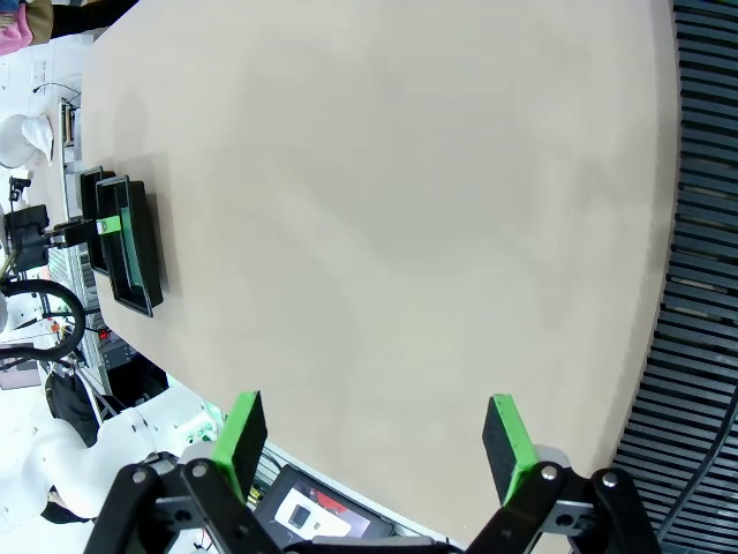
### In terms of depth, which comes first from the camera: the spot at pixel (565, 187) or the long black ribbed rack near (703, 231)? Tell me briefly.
Should be the long black ribbed rack near (703, 231).

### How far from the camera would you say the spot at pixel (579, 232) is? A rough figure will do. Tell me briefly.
Looks like 22 cm.

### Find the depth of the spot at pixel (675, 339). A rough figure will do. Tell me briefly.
Roughly 18 cm.

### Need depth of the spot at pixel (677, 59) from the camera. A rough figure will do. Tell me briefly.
The spot at pixel (677, 59) sits about 14 cm away.

